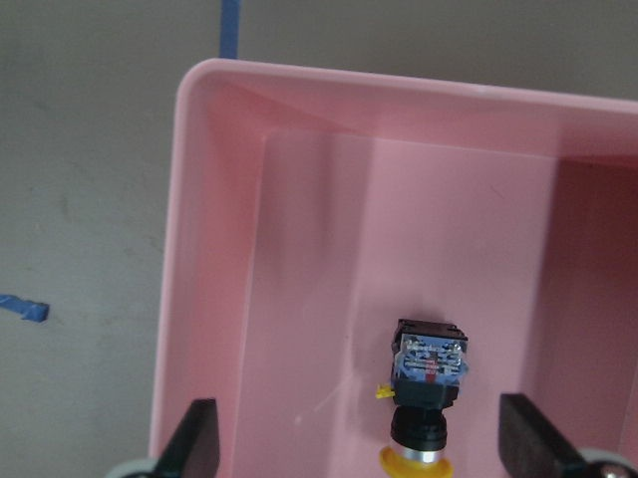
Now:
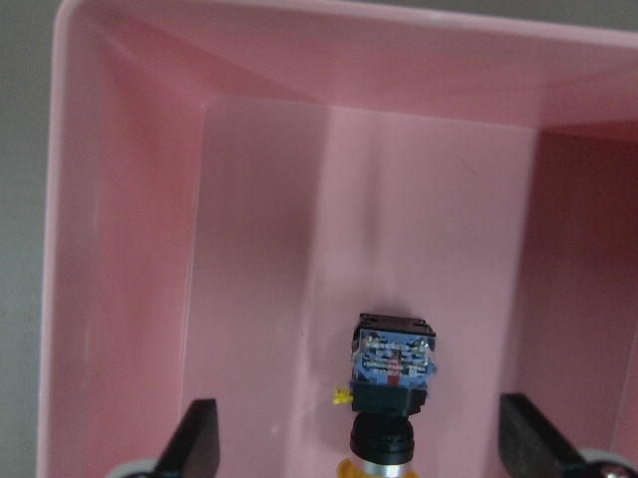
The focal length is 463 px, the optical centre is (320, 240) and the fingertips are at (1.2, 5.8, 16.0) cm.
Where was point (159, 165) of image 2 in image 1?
[232, 191]
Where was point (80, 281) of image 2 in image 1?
[184, 293]
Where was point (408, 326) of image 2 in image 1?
[442, 331]
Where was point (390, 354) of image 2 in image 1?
[427, 355]
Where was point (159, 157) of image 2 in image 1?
[233, 184]
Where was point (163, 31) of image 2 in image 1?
[253, 93]
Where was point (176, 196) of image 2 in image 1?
[242, 215]
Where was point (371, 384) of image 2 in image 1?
[411, 381]
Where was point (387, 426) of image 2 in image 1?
[424, 418]
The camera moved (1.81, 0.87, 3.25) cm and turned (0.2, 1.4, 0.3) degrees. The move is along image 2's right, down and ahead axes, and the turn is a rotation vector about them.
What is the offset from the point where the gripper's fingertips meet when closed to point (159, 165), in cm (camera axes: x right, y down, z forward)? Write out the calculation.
Match in image 1: (232, 191)
Lens distortion: small
Without the rotation = (232, 191) rotated by (-0.2, -1.4, -0.3) degrees = (220, 193)
Parallax in x = 220 - 159 = 61 px
Pixels from centre = 220 - 320 = -100 px
Depth = (focal length · move right - pixels from centre · move ahead) / parallax = (463 · 1.81 - (-100) · 3.25) / 61 = (838.03 - (-325)) / 61 = 1163.03 / 61 = 19.1 cm
Right of the camera = (x - centre x) · depth / focal length = (159 - 320) · 19.1 / 463 = -6.6 cm
Down from the camera = (y - centre y) · depth / focal length = (165 - 240) · 19.1 / 463 = -3.1 cm
Offset = (right, down, depth) - fingertips = (-6.6, -3.1, 19.1) - (1.2, 5.8, 16.0) = (-7.8, -8.9, 3.1) cm
Would closing now pinch that exact spot? no
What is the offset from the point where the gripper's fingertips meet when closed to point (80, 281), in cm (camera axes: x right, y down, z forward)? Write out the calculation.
Match in image 1: (184, 293)
Lens distortion: small
Without the rotation = (184, 293) rotated by (-0.2, -1.4, -0.3) degrees = (172, 296)
Parallax in x = 172 - 80 = 92 px
Pixels from centre = 172 - 320 = -148 px
Depth = (focal length · move right - pixels from centre · move ahead) / parallax = (463 · 1.81 - (-148) · 3.25) / 92 = (838.03 - (-481)) / 92 = 1319.03 / 92 = 14.3 cm
Right of the camera = (x - centre x) · depth / focal length = (80 - 320) · 14.3 / 463 = -7.4 cm
Down from the camera = (y - centre y) · depth / focal length = (281 - 240) · 14.3 / 463 = 1.3 cm
Offset = (right, down, depth) - fingertips = (-7.4, 1.3, 14.3) - (1.2, 5.8, 16.0) = (-8.6, -4.5, -1.7) cm
Would closing now pinch that exact spot? no
